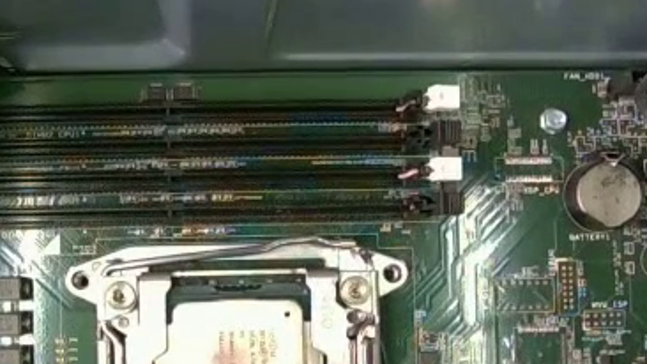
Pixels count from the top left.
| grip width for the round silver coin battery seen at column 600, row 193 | 2.3 centimetres |
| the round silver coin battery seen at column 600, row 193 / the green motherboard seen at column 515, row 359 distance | 5.6 centimetres |
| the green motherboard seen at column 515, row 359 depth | 21.4 centimetres |
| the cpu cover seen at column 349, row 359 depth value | 20.5 centimetres |
